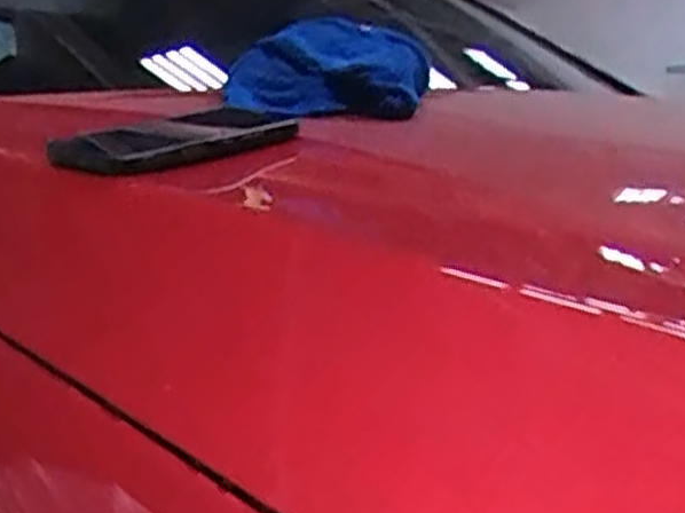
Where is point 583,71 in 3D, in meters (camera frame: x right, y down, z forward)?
(0.456, -0.350, 1.655)

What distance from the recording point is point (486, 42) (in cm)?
188.1

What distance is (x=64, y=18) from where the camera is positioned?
6.894 ft

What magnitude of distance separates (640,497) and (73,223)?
0.760 metres

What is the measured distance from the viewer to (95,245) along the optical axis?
1022mm

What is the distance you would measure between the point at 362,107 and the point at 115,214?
1.466 feet

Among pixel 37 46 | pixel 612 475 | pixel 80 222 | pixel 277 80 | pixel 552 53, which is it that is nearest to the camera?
pixel 612 475

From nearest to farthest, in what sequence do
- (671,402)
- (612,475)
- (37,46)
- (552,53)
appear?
(671,402), (612,475), (552,53), (37,46)

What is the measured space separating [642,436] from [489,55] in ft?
4.940

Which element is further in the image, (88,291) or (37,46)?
(37,46)

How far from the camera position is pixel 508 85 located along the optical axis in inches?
70.85

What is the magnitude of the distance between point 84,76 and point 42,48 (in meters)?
0.113

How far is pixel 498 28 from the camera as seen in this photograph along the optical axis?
1.858 m

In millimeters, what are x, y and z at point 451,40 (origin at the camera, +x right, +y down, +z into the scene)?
(221, -436, 1773)

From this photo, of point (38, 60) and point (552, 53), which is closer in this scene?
point (552, 53)

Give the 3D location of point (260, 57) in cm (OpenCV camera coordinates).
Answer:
(-6.8, -16.4, 72.7)

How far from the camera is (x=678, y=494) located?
421 millimetres

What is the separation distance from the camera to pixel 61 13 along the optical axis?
2.099 meters

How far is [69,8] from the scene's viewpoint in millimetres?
2100

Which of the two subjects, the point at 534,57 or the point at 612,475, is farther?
the point at 534,57

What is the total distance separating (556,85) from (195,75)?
33.06 inches

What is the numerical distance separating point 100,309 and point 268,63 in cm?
43.6

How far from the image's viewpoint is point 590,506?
19.26 inches
